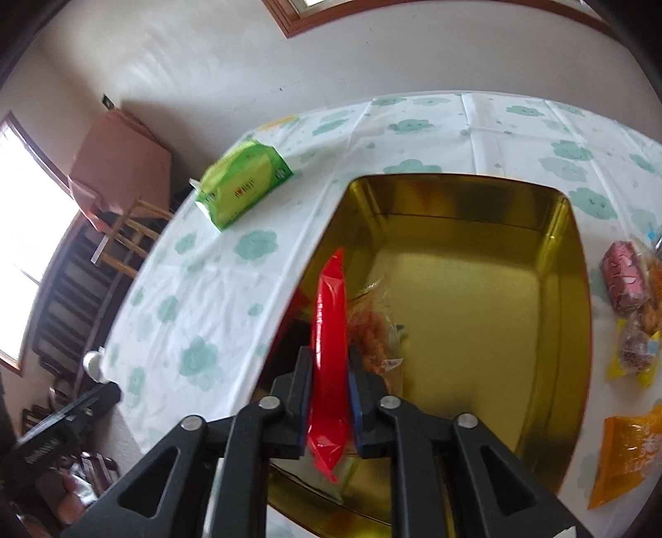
How far is the spot at [284, 466] from where the picture was taken, in cm?
Answer: 13.4 centimetres
Find the depth of the spot at [169, 95]. [cm]
Answer: 113.8 centimetres
How far back from the lens is the spot at [428, 397], in cm?
Answer: 14.0 centimetres
Calculate the distance from the spot at [428, 397] to the spot at [169, 95]. [cm]
Answer: 207.5 centimetres
Distance from the spot at [284, 466] to the spot at [536, 255], in cm?
Answer: 23.8 centimetres
